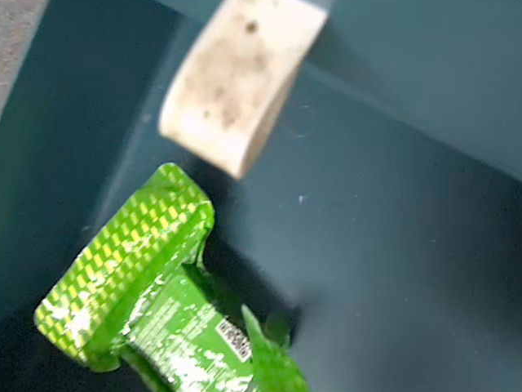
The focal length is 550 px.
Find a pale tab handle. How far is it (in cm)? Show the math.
Location: (229, 90)
Edges: (190, 48), (286, 96)
Apparent span = √((286 − 190)² + (96 − 48)²) = 107 px
Real span ≈ 1.4 cm
Distance from the camera = focal length × real span / apparent span = 550 × 1.4 / 107 = 7.2 cm
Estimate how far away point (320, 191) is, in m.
0.188
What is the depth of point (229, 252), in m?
0.195
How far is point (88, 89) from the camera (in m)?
0.184
